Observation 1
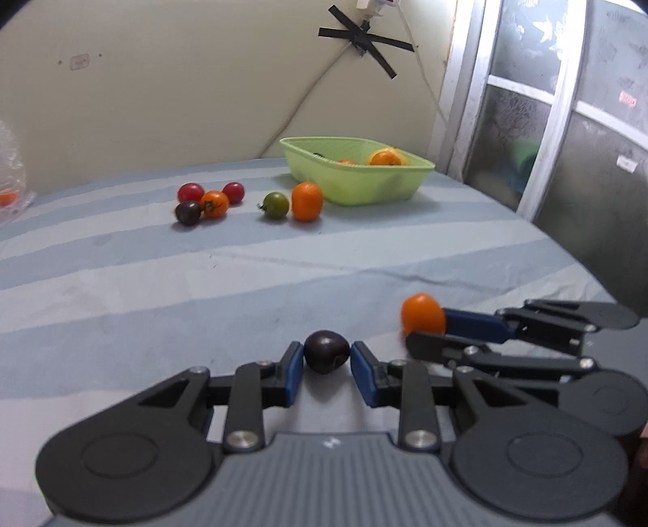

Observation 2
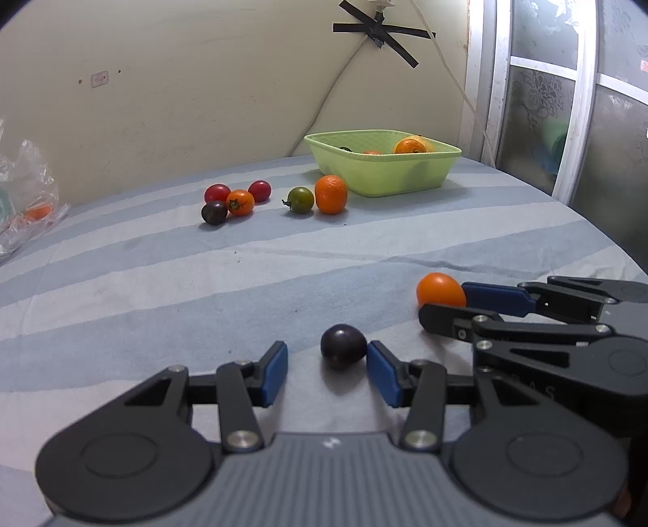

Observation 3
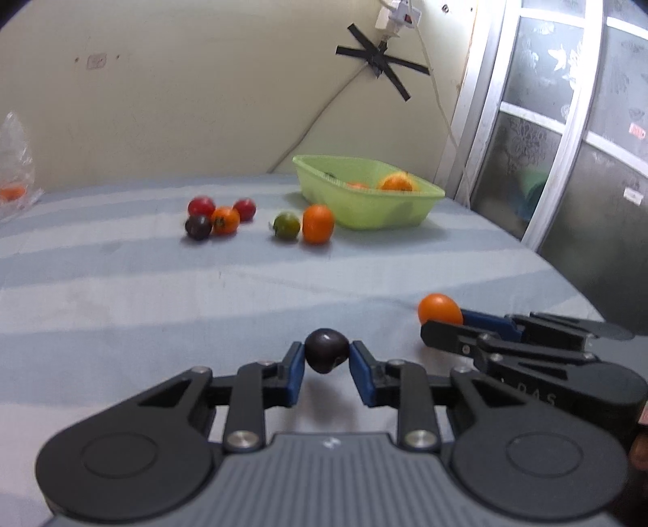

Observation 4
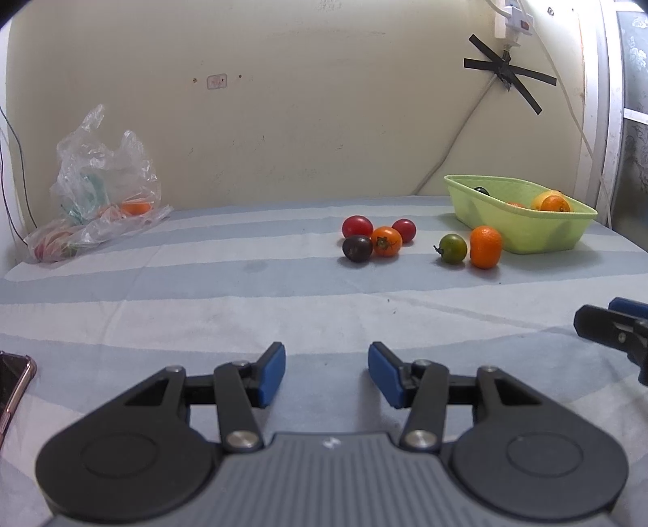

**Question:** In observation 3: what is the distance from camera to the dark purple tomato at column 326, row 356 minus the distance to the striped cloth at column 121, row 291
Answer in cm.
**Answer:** -4.3

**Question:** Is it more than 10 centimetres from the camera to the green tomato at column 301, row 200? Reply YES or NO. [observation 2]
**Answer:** YES.

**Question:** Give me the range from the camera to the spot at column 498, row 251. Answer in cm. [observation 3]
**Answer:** 38.7

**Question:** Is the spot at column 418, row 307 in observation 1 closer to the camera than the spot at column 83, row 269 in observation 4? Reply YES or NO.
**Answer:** YES.

